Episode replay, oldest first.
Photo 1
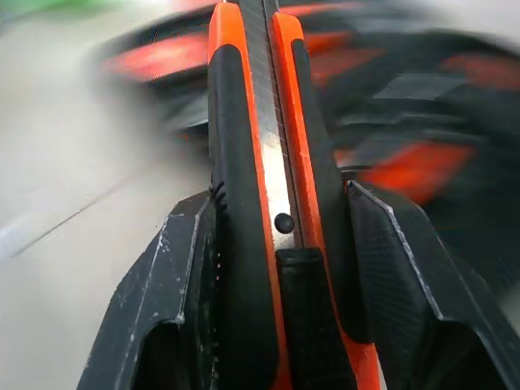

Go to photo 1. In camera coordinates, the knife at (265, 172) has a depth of 9.5 cm.
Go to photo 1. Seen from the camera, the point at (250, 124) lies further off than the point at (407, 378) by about 3.7 cm.
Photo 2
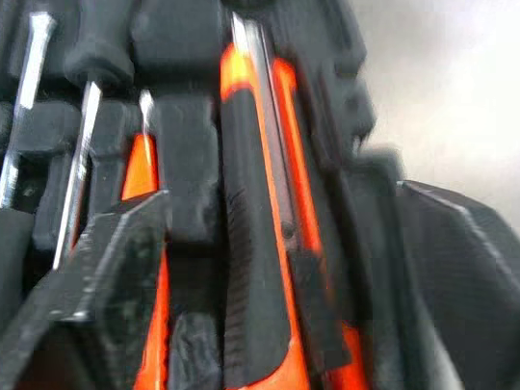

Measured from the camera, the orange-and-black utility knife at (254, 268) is 9.9 cm away.
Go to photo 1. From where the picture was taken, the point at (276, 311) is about 7.7 cm away.
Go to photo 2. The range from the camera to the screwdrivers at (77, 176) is 11.8 cm.
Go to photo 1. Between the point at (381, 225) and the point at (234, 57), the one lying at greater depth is the point at (234, 57).
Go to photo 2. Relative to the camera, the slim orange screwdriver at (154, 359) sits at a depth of 9.6 cm.
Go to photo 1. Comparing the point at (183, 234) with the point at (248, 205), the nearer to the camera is the point at (183, 234).
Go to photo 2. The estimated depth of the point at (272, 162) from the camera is 11.9 cm.
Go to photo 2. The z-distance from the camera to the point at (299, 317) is 9.9 cm.
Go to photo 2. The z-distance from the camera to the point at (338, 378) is 9.4 cm.
